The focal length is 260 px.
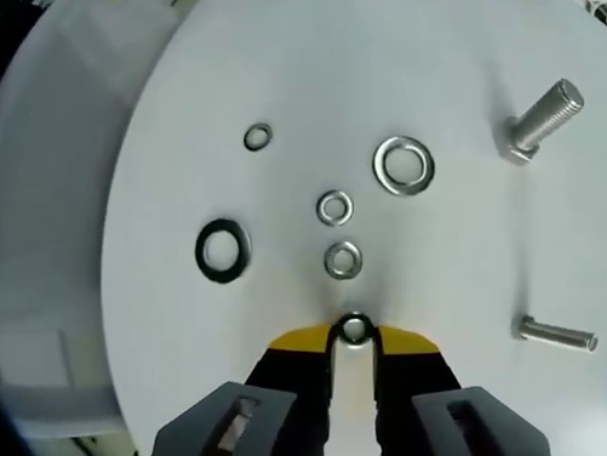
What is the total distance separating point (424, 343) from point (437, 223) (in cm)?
6.6

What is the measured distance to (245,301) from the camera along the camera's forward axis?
13.1 centimetres

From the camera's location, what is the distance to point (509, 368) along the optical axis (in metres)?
0.10

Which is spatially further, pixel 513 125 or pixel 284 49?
pixel 284 49

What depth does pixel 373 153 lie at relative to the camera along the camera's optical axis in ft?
0.44

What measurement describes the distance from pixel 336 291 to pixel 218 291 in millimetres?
64

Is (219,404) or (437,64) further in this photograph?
(437,64)

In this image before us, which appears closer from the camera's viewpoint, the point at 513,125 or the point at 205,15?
the point at 513,125

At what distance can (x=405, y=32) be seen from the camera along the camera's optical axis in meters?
0.15

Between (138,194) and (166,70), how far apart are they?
119 mm

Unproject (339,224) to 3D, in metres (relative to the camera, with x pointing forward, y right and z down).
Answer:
(0.130, 0.018, -0.002)

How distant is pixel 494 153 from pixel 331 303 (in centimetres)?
13.3

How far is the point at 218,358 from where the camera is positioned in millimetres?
129

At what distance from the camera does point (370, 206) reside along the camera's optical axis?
12.9 cm

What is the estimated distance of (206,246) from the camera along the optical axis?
5.49 inches

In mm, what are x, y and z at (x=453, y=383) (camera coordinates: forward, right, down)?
(60, 45, 51)

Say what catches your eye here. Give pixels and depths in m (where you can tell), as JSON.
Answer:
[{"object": "large bolt", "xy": [543, 120], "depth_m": 0.081}, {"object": "small washer", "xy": [355, 329], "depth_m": 0.119}, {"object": "small bolt", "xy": [555, 336]}, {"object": "white table", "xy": [311, 41], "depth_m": 0.156}]

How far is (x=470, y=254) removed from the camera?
0.12 m
